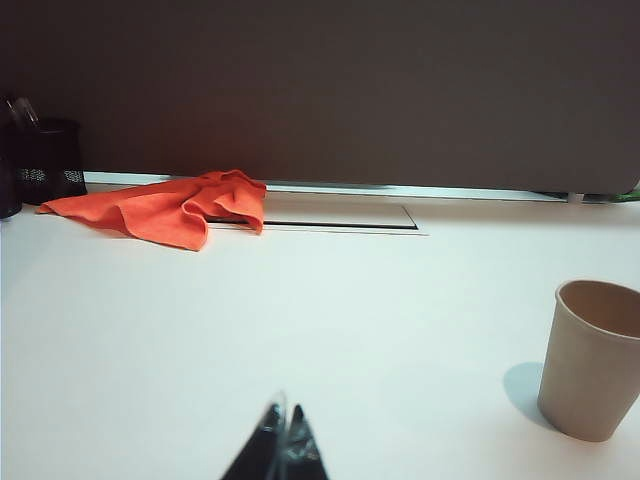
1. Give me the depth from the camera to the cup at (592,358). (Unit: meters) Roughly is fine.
0.29 meters
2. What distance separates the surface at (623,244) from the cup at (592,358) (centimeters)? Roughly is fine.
44 centimeters
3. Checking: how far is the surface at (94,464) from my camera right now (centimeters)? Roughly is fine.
27 centimeters
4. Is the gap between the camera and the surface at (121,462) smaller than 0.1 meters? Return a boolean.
false
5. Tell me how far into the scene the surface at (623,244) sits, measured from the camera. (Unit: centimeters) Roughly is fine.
64 centimeters
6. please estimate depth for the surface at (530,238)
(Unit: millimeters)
633 millimeters
